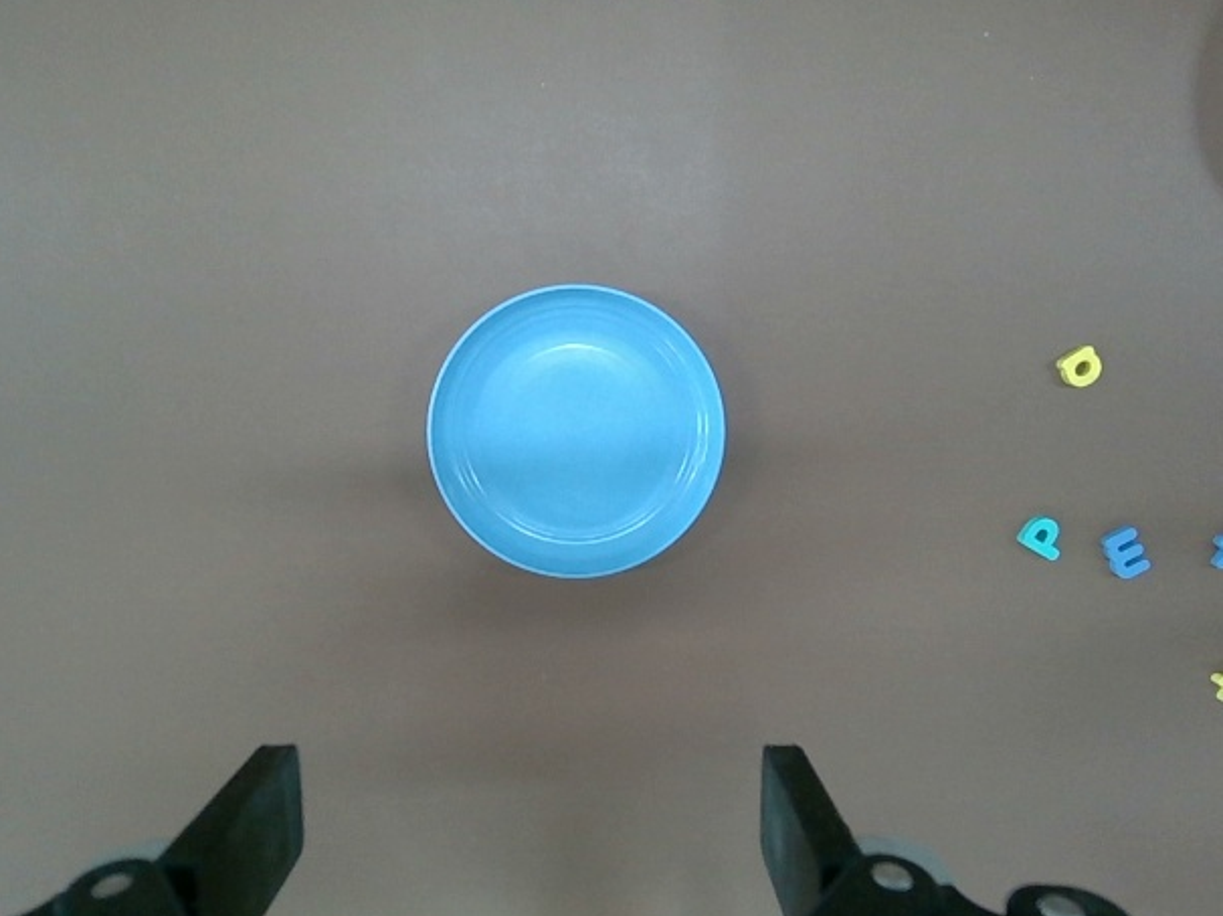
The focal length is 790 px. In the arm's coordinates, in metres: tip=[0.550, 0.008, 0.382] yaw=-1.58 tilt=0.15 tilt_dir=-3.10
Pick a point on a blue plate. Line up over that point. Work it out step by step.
Blue plate: pixel (573, 411)
Where the gripper would land: (562, 425)
Error right in the image ≈ 0.007 m
Error up in the image ≈ 0.009 m
Image right, in the arm's axes = (cos(yaw), sin(yaw)) = (cos(-1.58), sin(-1.58)) = (-0.009, -1.000)
Image up, in the arm's axes = (-sin(yaw), cos(yaw)) = (1.000, -0.009)
Move = error right × image right + error up × image up = 0.007 × (-0.009, -1.000) + 0.009 × (1.000, -0.009) = (0.009, -0.007) m
Goal = tip + move = (0.550, 0.008) + (0.009, -0.007) = (0.559, 0.001) m
Length of the move = √(0.009² + (-0.007)²) = 0.011 m
Lined up to begin with (within 0.02 m)? 0.011 < 0.02, so yes
